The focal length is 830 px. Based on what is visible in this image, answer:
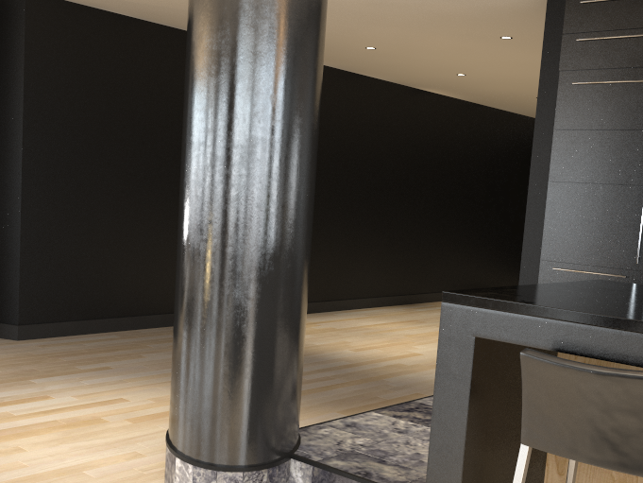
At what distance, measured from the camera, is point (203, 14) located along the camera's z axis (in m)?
3.32

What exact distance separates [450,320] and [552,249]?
3.32 m

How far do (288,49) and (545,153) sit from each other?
2902mm

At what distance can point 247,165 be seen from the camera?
324cm

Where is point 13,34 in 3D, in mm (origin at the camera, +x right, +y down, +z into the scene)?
(-2393, -1600, 6620)

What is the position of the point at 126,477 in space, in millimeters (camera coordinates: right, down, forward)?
(-885, 1073, 3722)

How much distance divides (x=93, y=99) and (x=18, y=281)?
5.37ft

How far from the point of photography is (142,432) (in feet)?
14.5

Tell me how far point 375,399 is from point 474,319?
321cm

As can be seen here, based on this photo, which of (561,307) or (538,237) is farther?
(538,237)

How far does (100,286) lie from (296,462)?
4.24 meters

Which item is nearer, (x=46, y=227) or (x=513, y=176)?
(x=46, y=227)

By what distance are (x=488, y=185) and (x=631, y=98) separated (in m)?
6.88

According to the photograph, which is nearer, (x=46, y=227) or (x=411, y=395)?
(x=411, y=395)

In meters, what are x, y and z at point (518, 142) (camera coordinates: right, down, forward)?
(2.97, -1.48, 12.69)

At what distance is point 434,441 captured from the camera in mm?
2530

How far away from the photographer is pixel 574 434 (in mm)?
2165

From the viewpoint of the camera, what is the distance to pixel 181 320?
11.3 ft

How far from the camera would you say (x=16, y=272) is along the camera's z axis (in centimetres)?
669

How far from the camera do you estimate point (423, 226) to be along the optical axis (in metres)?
11.0

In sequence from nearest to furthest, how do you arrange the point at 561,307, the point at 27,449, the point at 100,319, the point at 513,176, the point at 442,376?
the point at 561,307 < the point at 442,376 < the point at 27,449 < the point at 100,319 < the point at 513,176

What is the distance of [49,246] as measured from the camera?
688 cm

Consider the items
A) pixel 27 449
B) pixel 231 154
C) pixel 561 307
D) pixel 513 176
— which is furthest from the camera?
pixel 513 176
